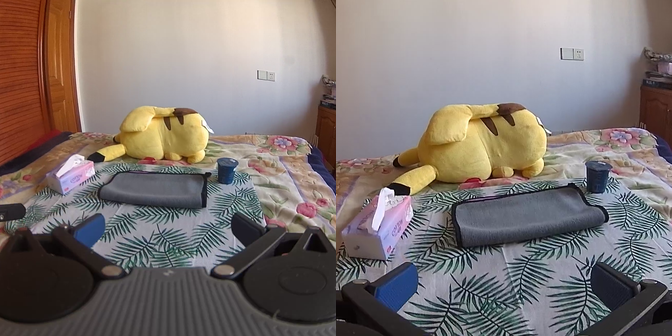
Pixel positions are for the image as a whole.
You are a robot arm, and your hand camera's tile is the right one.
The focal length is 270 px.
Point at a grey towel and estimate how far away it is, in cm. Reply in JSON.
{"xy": [526, 218], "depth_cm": 52.7}
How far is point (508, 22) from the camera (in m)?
1.430
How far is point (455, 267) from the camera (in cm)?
41.3
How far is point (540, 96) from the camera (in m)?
1.698
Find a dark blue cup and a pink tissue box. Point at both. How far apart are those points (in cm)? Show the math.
Dark blue cup: pixel (597, 176), depth ≈ 61.5 cm
Pink tissue box: pixel (382, 230), depth ≈ 41.9 cm
Offset in the image plane ≈ 44.1 cm
Depth offset = 61.5 − 41.9 = 19.6 cm
Total distance = √(offset in the image plane² + depth offset²) = √(44.1² + 19.6²) = 48.3 cm
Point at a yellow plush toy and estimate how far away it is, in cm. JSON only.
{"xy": [482, 144], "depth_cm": 74.5}
